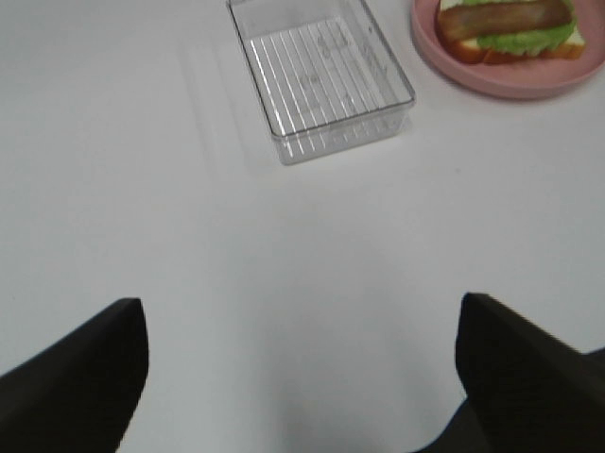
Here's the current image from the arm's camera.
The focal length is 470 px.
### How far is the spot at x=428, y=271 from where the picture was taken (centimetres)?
38 cm

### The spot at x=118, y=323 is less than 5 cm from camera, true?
no

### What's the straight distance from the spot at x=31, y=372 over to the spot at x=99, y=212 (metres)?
0.37 m

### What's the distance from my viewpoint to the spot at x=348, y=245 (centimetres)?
40 cm

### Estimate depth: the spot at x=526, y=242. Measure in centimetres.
39 cm

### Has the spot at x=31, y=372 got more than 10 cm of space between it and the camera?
no

